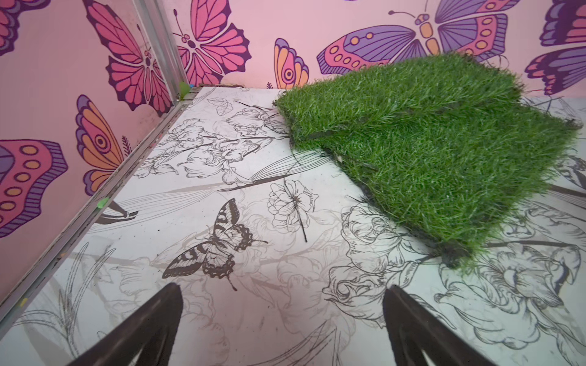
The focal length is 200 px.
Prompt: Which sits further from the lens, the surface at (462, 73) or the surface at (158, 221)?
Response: The surface at (462, 73).

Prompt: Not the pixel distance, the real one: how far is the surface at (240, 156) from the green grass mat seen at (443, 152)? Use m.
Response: 0.259 meters.

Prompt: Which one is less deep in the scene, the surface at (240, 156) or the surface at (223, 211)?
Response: The surface at (223, 211).

